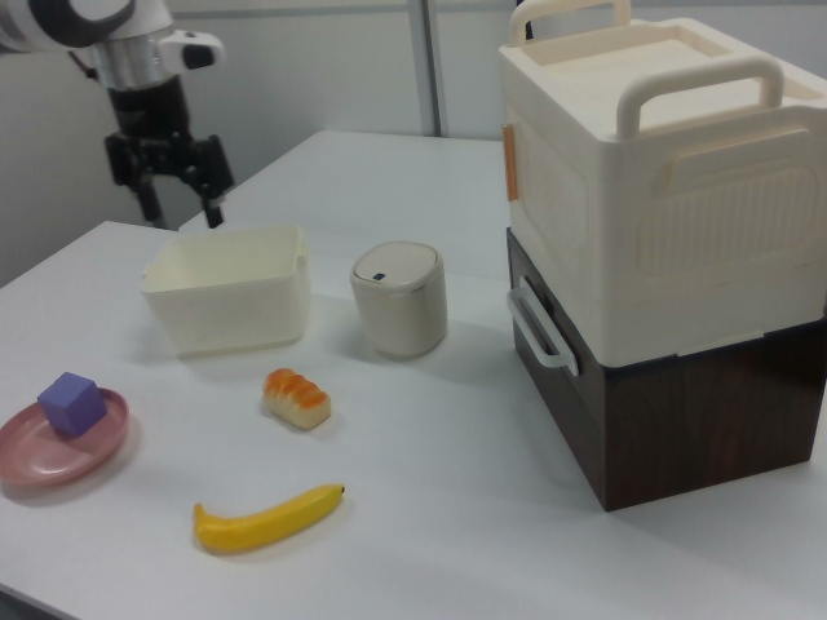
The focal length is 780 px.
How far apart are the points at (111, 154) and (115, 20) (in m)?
0.20
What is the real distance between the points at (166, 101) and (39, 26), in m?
0.16
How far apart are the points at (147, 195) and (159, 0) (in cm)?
22.7
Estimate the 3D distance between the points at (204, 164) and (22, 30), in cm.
21.5
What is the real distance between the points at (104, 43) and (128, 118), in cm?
7.9
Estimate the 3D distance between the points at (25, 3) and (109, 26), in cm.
7.5
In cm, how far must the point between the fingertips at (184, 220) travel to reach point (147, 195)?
5.2
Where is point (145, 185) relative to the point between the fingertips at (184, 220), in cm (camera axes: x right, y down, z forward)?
-4.4, -4.0, -0.3
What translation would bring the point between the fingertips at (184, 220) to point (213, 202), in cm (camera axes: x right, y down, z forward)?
4.6, -1.5, -4.3
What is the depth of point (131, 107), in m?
0.81
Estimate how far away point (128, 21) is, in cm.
76.1
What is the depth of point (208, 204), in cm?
88.0
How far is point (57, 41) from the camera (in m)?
0.69
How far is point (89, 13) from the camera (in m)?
0.69
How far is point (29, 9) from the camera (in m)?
0.67
